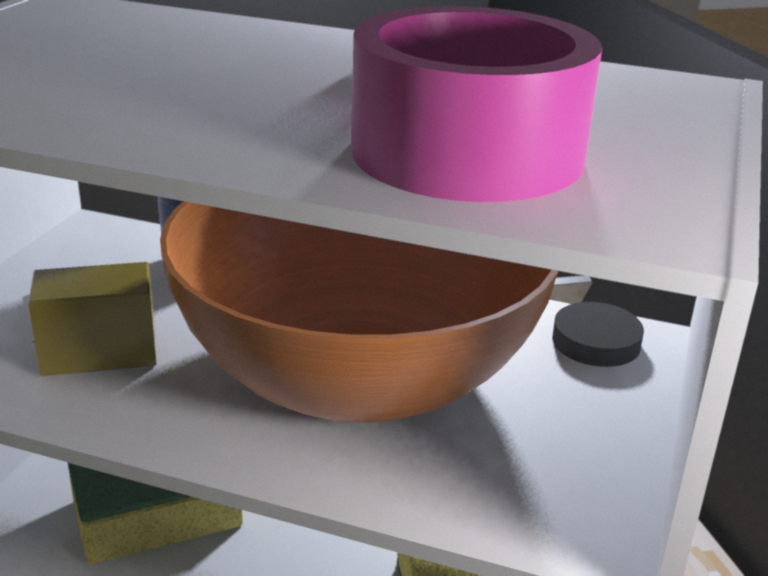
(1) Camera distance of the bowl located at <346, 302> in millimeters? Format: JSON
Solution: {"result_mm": 574}
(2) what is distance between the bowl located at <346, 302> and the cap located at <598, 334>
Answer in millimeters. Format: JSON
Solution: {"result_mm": 144}
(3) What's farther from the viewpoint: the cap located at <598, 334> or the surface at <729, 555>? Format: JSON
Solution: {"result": "surface at <729, 555>"}
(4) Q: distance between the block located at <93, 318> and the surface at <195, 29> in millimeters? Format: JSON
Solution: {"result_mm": 173}
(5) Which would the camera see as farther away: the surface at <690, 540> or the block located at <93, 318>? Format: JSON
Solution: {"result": "block located at <93, 318>"}
